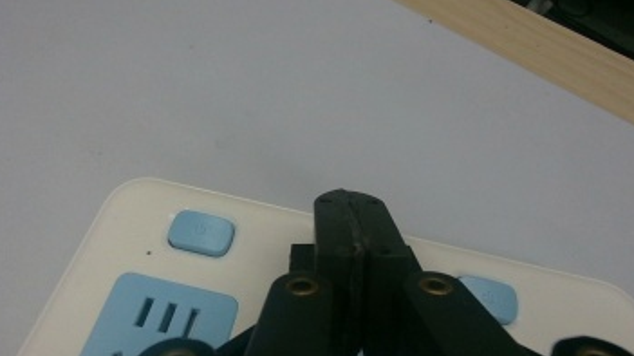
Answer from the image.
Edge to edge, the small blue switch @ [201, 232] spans 1.1 centimeters.
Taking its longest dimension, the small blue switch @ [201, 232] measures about 1.8 centimeters.
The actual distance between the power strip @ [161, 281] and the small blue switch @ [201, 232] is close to 1.7 centimeters.
